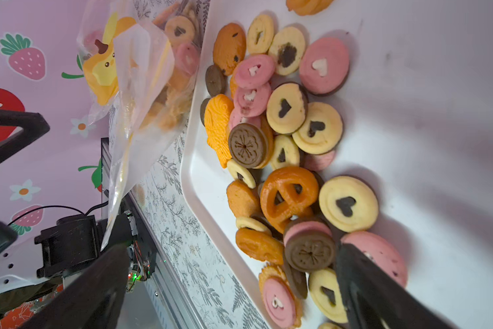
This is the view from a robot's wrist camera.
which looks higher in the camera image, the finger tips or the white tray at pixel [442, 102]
The white tray at pixel [442, 102] is higher in the camera image.
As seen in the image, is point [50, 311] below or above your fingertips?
In the image, point [50, 311] is below the fingertips.
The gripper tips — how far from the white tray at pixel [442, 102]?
The gap is 0.116 metres.
